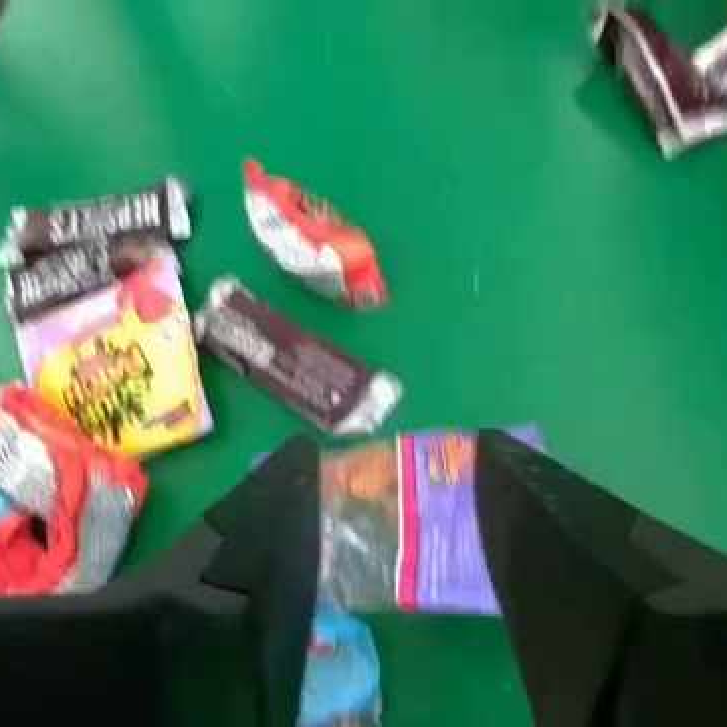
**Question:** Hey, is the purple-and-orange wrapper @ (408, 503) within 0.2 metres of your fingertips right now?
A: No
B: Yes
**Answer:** B: Yes

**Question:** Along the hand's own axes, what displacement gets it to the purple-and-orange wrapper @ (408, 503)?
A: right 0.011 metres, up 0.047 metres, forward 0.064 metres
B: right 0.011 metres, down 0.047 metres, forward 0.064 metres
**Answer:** B: right 0.011 metres, down 0.047 metres, forward 0.064 metres

